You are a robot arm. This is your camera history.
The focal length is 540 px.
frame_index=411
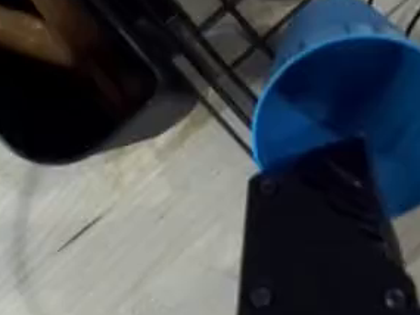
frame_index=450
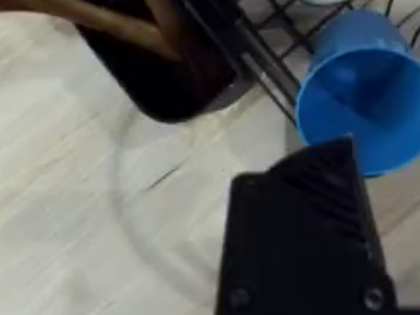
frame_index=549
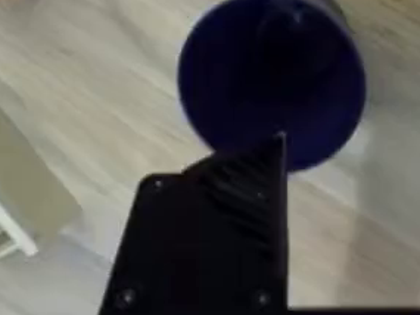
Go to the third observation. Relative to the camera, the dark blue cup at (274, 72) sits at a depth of 29.9 centimeters.
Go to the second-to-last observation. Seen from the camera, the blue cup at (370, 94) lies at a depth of 32.8 centimeters.
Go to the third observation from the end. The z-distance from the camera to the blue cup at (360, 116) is 22.5 centimeters.
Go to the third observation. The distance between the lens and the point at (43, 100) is 36.1 centimeters.
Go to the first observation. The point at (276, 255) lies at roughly 13.2 centimeters from the camera.
